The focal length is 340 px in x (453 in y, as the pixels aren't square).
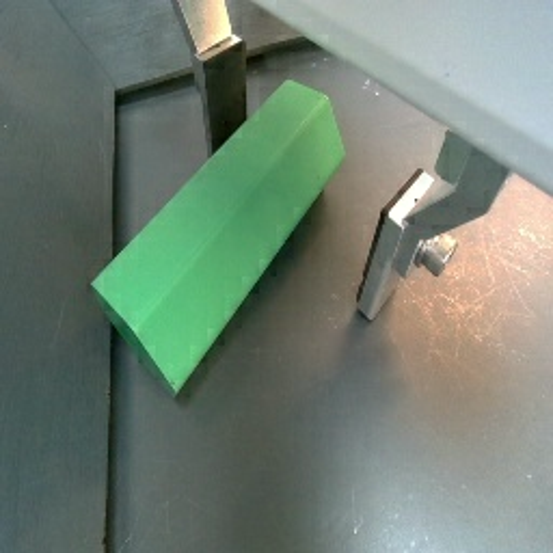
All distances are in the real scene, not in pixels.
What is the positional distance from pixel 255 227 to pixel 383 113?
115 mm

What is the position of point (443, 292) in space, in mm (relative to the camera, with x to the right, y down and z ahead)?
(68, 4, 132)

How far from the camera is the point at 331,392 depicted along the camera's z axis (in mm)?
117

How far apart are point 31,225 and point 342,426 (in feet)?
0.40

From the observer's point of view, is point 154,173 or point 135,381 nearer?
point 135,381

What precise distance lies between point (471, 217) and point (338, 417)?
6.1cm

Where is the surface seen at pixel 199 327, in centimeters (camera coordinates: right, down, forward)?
(-2.2, 1.2, 10.8)

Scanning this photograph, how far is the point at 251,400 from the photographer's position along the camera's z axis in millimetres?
118

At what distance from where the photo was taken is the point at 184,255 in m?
0.10

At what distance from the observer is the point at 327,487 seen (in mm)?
103

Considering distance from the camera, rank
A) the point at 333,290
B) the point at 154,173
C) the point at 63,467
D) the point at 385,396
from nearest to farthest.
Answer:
the point at 63,467 < the point at 385,396 < the point at 333,290 < the point at 154,173

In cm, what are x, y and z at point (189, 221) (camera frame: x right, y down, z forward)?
(-2.7, -1.4, 11.4)

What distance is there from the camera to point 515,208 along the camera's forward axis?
0.15m

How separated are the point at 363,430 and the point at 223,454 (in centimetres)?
4.6

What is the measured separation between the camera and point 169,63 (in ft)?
0.69

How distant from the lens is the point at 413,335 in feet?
0.41

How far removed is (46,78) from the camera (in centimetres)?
16.3

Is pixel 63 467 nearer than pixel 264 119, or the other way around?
pixel 63 467

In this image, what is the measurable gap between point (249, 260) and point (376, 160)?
0.299ft

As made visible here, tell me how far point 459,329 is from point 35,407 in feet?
0.46

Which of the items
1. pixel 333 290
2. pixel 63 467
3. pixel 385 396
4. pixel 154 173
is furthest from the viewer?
pixel 154 173

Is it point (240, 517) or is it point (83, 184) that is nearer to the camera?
point (240, 517)

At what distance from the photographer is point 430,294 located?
0.13 m
